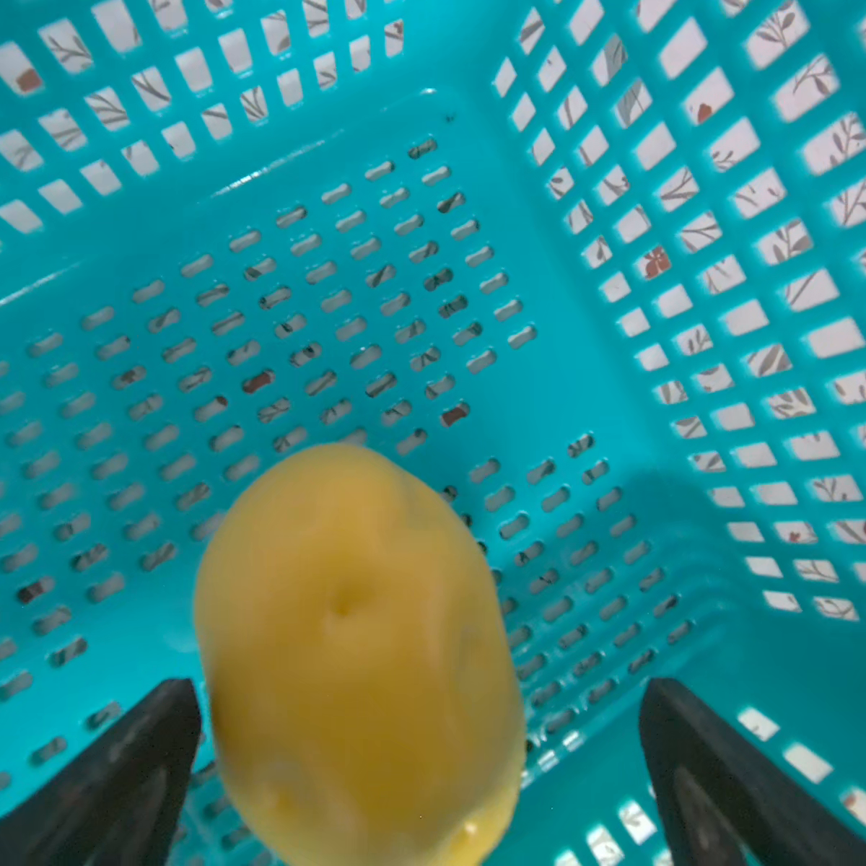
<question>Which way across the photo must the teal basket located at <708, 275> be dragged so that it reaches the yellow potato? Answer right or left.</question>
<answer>left</answer>
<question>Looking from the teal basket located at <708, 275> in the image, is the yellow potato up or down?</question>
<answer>down</answer>
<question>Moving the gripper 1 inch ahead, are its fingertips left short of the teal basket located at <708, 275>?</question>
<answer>Yes</answer>
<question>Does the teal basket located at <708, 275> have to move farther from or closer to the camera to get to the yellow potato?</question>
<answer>closer</answer>
